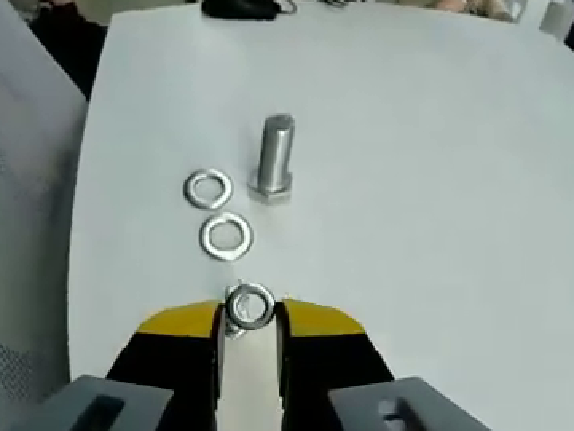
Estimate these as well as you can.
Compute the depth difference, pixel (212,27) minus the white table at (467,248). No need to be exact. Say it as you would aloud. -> Thirteen centimetres
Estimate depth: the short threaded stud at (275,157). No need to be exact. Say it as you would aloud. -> Twenty-one centimetres
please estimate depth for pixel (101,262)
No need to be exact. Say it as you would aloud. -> Twenty centimetres
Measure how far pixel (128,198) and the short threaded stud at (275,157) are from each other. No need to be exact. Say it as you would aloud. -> Eleven centimetres
